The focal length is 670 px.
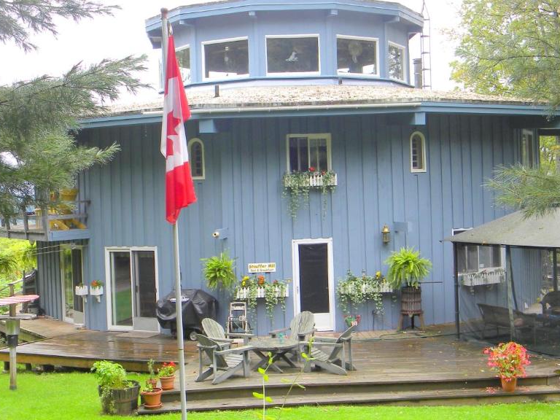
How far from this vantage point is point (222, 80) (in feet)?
48.4

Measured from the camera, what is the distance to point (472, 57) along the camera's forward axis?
31.7ft

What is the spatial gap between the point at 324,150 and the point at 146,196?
12.1 ft

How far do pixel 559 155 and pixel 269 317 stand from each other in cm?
1367

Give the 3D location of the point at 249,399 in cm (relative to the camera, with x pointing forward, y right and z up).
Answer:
(889, -41, -249)

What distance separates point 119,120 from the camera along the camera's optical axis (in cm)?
1291

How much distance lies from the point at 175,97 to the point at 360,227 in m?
7.21

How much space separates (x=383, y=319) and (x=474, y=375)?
380 centimetres

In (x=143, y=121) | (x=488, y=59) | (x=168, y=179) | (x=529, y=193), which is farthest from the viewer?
(x=143, y=121)

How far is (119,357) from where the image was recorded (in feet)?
36.3

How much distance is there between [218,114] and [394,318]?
5.08 meters

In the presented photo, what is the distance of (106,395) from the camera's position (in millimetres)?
8503

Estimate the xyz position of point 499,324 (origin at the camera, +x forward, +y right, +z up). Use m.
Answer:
(10.99, 3.60, -1.88)

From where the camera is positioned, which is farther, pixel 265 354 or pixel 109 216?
pixel 109 216

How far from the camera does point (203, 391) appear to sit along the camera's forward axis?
29.2 feet

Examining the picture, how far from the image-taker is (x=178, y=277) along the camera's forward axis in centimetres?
606

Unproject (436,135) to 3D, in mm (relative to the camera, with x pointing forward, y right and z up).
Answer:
(13273, 3090, 1477)

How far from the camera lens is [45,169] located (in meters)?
6.82

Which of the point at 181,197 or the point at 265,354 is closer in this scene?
the point at 181,197

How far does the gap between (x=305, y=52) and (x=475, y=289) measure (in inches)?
247

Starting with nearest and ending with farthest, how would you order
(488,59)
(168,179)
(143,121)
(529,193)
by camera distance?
1. (168,179)
2. (529,193)
3. (488,59)
4. (143,121)

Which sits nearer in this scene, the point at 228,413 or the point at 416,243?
the point at 228,413

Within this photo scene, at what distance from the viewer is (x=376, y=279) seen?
41.7 feet
